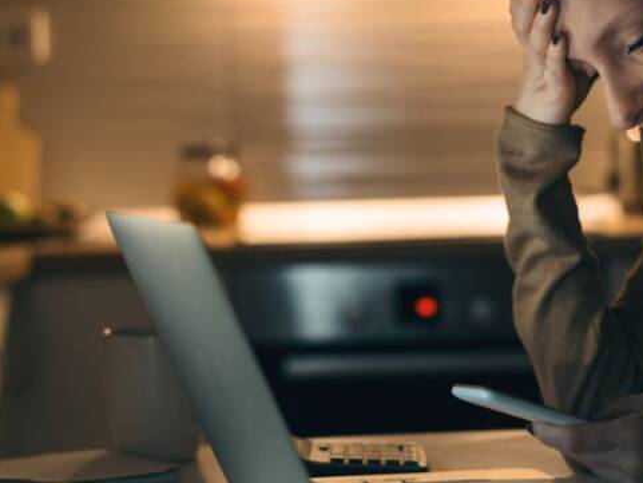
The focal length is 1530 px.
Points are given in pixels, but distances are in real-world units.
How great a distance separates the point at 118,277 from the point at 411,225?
2.36 feet

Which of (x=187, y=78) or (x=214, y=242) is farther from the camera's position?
(x=187, y=78)

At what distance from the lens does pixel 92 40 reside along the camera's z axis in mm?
3323

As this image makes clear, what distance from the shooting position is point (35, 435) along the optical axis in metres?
2.78

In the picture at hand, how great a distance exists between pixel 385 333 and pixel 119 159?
894 millimetres

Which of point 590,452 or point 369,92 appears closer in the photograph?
point 590,452

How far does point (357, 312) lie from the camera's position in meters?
2.71

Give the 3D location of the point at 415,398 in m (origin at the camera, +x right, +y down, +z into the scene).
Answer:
(0.16, 0.27, 2.69)

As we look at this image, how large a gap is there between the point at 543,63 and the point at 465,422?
1.31 m

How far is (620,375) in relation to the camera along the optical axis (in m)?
1.39

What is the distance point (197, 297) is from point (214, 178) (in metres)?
2.28

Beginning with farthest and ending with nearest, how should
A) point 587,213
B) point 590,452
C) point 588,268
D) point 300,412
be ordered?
point 587,213 → point 300,412 → point 588,268 → point 590,452

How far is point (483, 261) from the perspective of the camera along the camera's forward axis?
8.84 ft

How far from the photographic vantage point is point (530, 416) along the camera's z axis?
100 cm

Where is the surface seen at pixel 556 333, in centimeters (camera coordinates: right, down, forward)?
(21, 8, 139)

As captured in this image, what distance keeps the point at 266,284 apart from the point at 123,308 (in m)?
0.26

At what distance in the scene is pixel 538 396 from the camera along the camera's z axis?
2645mm

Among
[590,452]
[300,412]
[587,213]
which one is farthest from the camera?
[587,213]

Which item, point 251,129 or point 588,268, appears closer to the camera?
point 588,268

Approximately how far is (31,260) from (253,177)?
0.68 metres

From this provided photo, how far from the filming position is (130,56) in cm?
332

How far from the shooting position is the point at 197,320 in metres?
0.95

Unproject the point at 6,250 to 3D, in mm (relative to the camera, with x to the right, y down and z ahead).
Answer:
(-561, 16, 2778)
